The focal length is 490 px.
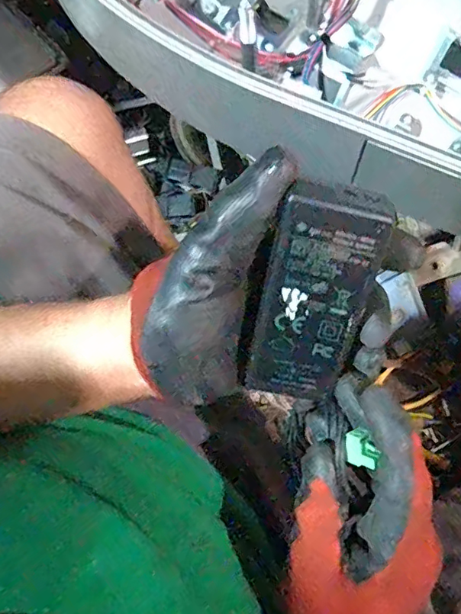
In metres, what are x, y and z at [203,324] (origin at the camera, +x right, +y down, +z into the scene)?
(-0.009, 0.009, 0.244)

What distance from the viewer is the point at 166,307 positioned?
0.785ft

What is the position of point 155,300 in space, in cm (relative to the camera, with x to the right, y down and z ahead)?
(-3.1, -0.3, 24.2)

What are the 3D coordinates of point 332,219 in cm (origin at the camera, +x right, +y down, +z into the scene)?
(4.5, -3.7, 20.4)

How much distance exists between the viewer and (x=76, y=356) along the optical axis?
0.904 feet

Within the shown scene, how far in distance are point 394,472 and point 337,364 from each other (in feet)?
0.197

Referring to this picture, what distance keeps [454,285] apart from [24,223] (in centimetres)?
63.6

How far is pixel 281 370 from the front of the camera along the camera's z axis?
0.257 metres

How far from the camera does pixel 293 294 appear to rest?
0.228 metres

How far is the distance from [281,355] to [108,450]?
5.56 inches

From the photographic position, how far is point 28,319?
285 mm

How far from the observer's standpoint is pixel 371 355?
9.67 inches

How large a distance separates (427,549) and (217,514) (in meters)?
0.153

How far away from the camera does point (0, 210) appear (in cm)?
43.8

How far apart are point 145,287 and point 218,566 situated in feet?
0.658

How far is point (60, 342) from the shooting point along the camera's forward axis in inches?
10.86

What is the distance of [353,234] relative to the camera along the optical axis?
20.7cm
